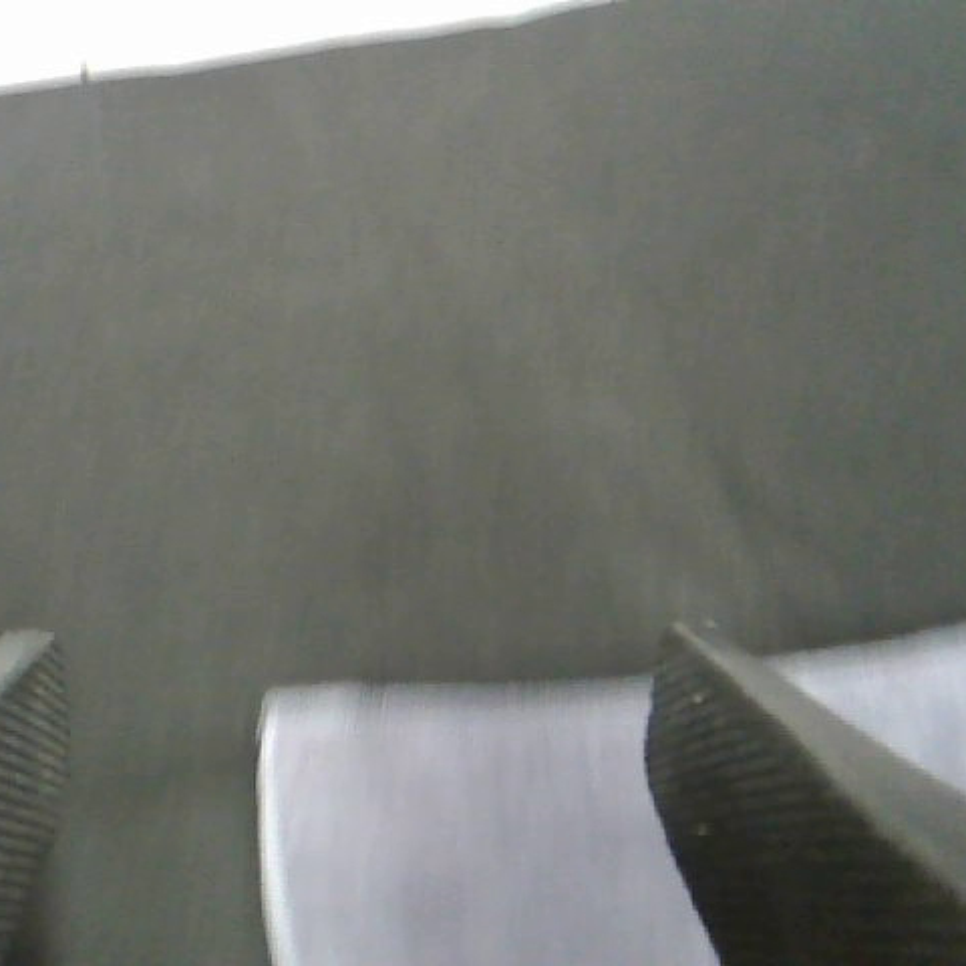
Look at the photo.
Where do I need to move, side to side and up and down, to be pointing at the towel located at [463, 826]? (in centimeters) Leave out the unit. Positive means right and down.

[4.1, 18.5]

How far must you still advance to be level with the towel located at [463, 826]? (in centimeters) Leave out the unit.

18.4

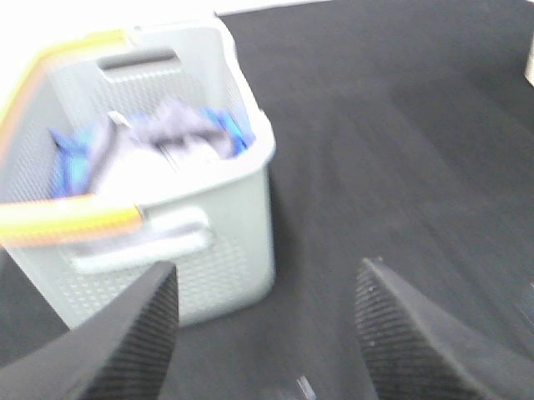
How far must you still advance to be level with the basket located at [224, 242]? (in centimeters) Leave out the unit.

22.7

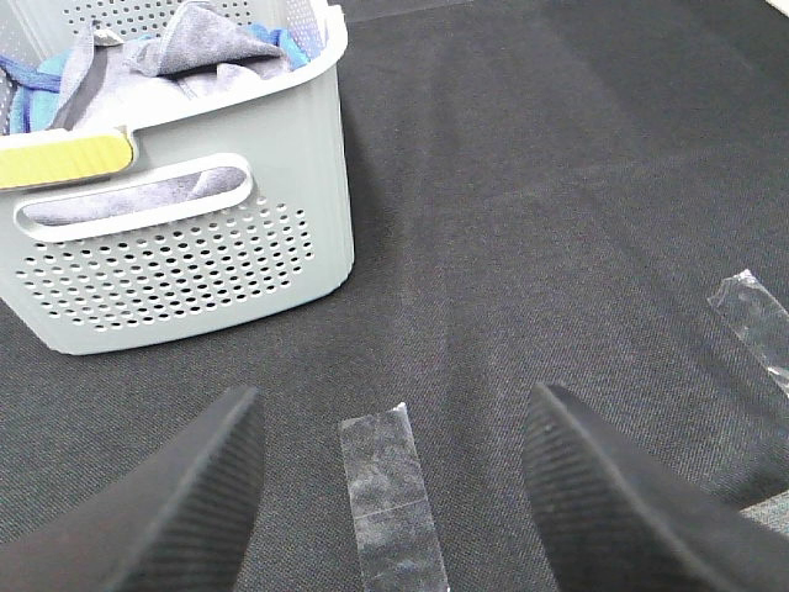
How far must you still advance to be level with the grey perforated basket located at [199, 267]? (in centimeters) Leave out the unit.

25.1

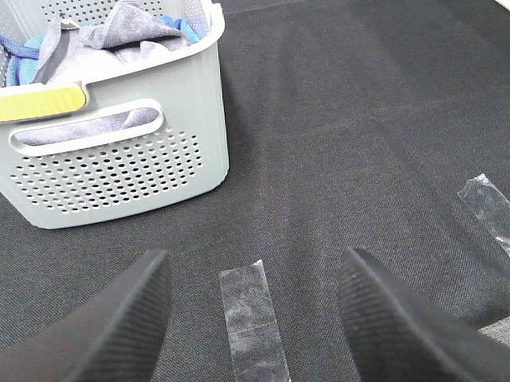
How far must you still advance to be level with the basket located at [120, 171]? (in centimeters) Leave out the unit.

24.7

